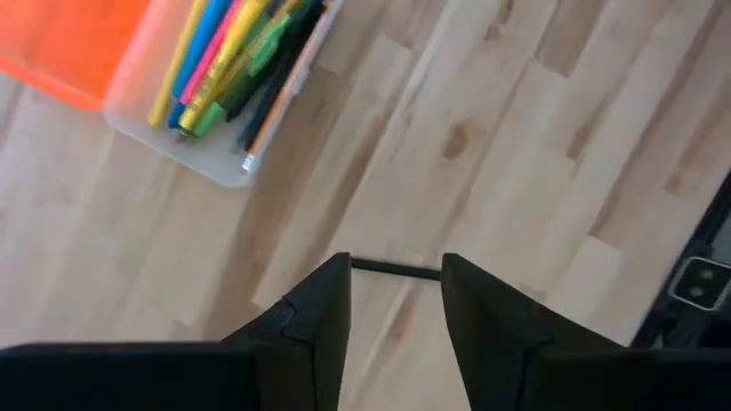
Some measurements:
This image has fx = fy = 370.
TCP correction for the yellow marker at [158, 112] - 0.196 metres to the left and 0.025 metres up.
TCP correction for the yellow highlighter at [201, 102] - 0.155 metres to the left and 0.034 metres up.
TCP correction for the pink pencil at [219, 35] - 0.137 metres to the left and 0.087 metres up.
